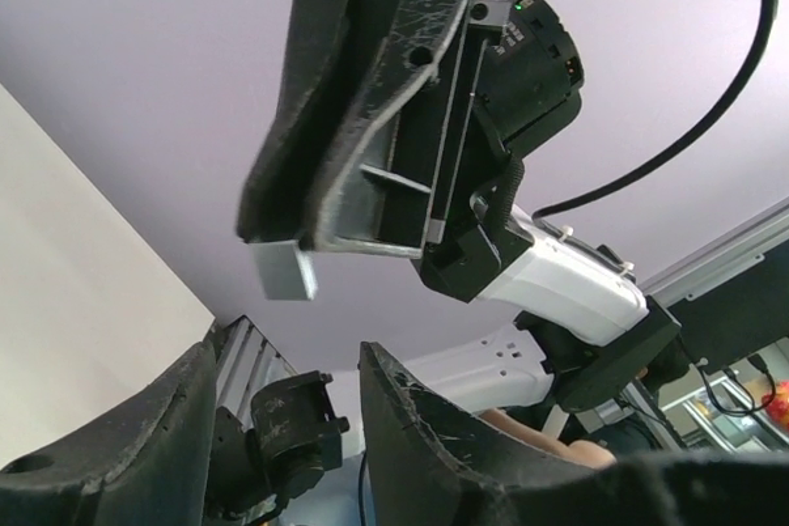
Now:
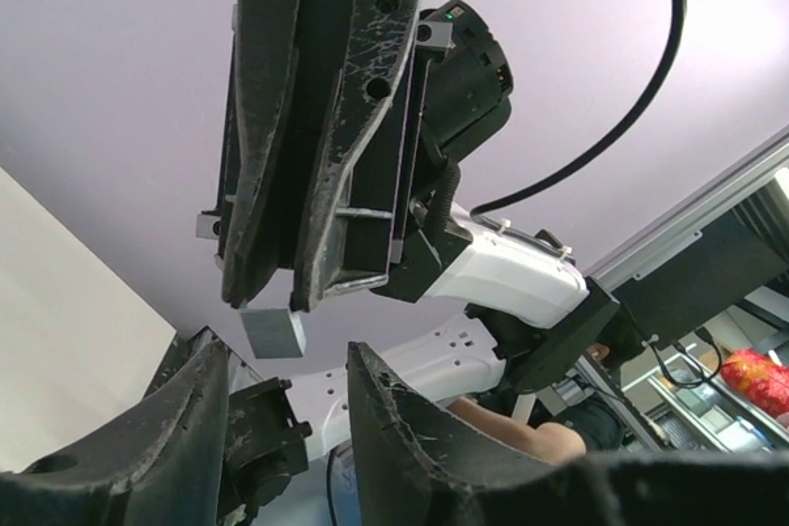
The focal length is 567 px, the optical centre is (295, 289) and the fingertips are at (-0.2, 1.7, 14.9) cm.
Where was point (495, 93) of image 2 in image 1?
[564, 86]
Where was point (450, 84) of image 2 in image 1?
[516, 76]
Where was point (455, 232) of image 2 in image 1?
[517, 232]
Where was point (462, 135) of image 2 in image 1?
[527, 130]
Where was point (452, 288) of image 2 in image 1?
[507, 292]
